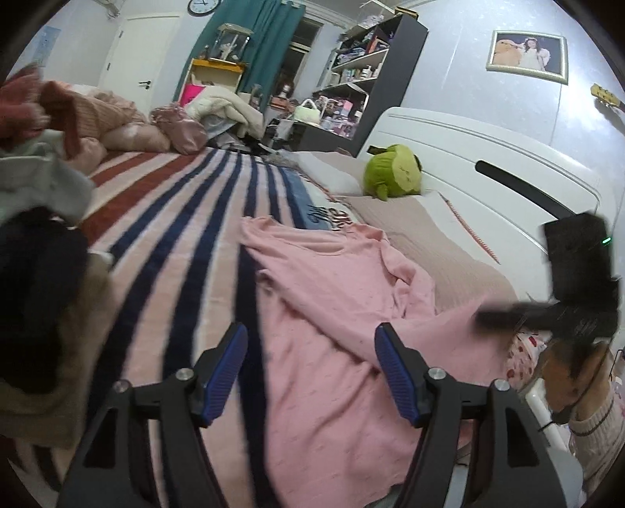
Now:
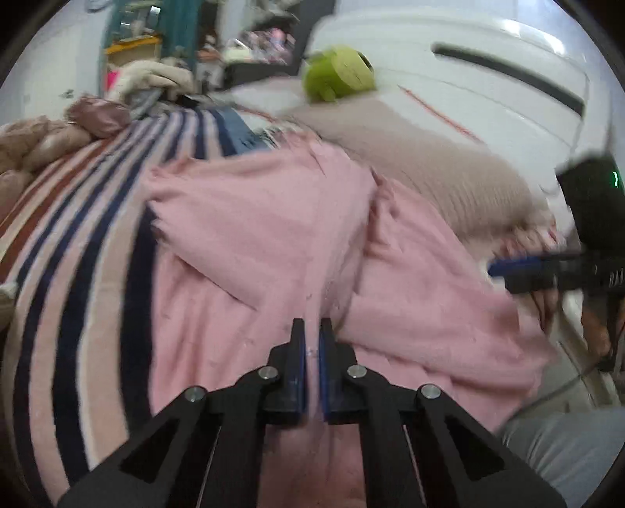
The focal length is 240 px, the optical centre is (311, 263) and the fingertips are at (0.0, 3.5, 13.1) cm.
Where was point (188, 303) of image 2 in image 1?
[289, 329]
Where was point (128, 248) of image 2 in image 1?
[234, 278]
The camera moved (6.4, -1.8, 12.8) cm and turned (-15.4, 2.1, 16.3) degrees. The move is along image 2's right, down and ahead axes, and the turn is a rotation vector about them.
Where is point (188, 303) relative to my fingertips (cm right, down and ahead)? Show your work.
Same point in image 1: (289, 329)
Lens distortion: too large to triangulate
Depth by eye ≈ 15.6 cm
Right of the camera ≈ -8.9 cm
Down from the camera ≈ 2.9 cm
From the fingertips = (right, down, depth) − fingertips = (-8.9, 2.9, 15.6) − (0.0, 3.5, 13.1) = (-8.9, -0.6, 2.5) cm
Between the fingers? no
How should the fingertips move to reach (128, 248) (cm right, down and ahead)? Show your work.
Same point in image 1: (234, 278)
Lens distortion: too large to triangulate
Depth by eye ≈ 19.4 cm
Right of the camera ≈ -18.9 cm
Down from the camera ≈ -1.6 cm
From the fingertips = (right, down, depth) − fingertips = (-18.9, -1.6, 19.4) − (0.0, 3.5, 13.1) = (-18.9, -5.1, 6.3) cm
Between the fingers? no
